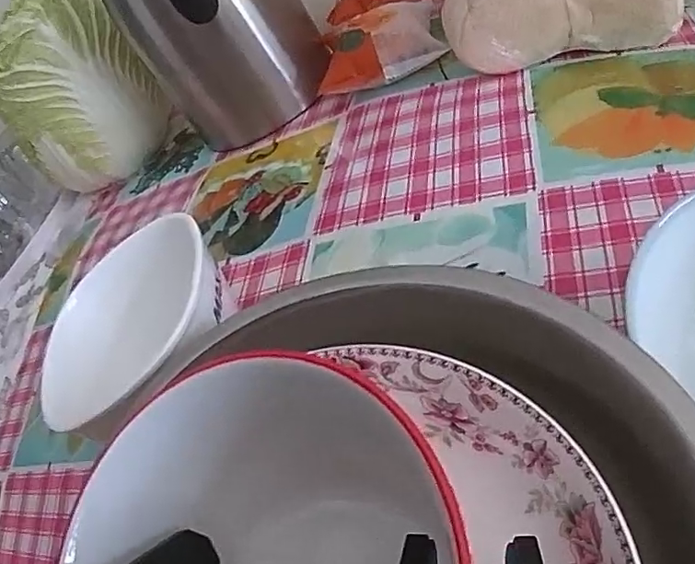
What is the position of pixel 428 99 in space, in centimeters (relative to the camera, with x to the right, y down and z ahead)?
(4.7, -11.8, 34.8)

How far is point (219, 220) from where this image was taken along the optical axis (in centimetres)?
37.2

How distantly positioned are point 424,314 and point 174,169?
369 millimetres

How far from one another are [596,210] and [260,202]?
0.208 metres

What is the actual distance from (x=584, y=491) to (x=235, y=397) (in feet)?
0.293

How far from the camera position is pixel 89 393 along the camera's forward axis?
27.2cm

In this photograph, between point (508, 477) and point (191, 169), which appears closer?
point (508, 477)

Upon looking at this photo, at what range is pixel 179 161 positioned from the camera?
480mm

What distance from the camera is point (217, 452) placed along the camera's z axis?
0.149m

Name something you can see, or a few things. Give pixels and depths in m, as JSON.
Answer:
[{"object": "red-rimmed white bowl", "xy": [270, 473], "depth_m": 0.152}, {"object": "orange packet", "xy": [385, 40], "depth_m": 0.362}, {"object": "white squarish bowl", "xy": [122, 326], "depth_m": 0.304}, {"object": "large metal pan", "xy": [678, 506], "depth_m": 0.101}, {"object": "steel thermos", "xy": [196, 13], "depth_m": 0.312}, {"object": "floral plate", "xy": [546, 491], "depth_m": 0.129}]

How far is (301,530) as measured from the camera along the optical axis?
152mm

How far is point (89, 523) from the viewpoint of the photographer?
0.131 metres

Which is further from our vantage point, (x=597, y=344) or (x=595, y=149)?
(x=595, y=149)

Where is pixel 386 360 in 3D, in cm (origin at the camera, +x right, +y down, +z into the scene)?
(1.1, 2.3, 16.4)

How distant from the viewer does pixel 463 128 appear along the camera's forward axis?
311mm

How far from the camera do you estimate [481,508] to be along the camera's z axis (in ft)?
0.468

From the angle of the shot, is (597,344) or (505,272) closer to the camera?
(597,344)

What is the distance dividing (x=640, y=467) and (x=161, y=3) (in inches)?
15.46
